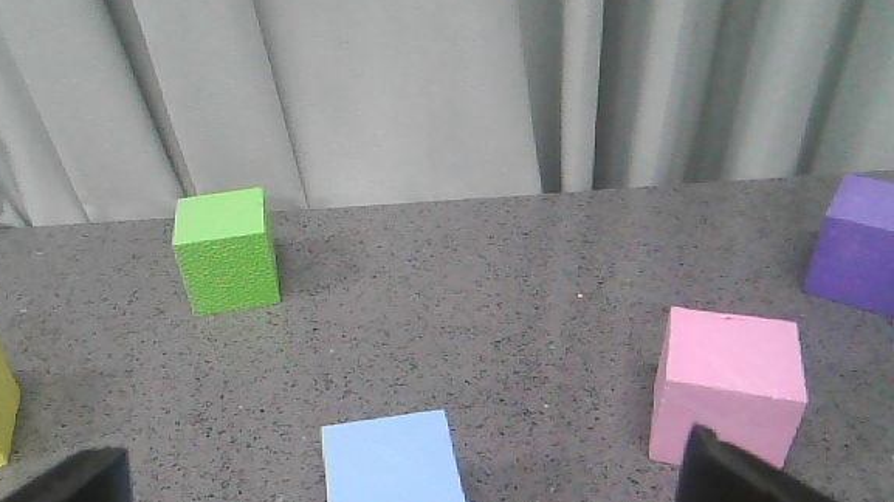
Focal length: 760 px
Q1. In the real world, how wide is the green cube seen at (x=223, y=247)? Use centimeters.
A1. 6.1

Q2. How far into the scene is the purple cube seen at (x=851, y=270), counting from the camera? Use centimeters.
A2. 47.8

Q3. How far away does the green cube seen at (x=223, y=247) sit from the point where this was shot? Use centimeters.
A3. 49.9

